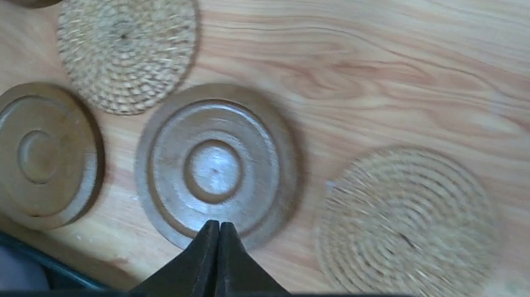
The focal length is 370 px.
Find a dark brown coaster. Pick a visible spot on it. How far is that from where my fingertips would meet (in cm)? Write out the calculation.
Where the fingertips would meet: pixel (219, 231), depth ~ 14.9 cm
Dark brown coaster: pixel (40, 143), depth ~ 27.5 cm
Forward = object depth - fingertip depth = 27.5 - 14.9 = 12.6 cm
Right of the fingertips ~ -14.1 cm
Down from the fingertips ~ -4.9 cm
Total distance = sqrt(forward**2 + right**2 + down**2) = sqrt(12.6**2 + (-14.1)**2 + (-4.9)**2) = 19.5 cm
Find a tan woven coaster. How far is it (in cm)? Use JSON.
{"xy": [128, 13], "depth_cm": 24.4}
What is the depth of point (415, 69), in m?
0.20
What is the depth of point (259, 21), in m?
0.22
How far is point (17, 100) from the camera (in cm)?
27.3
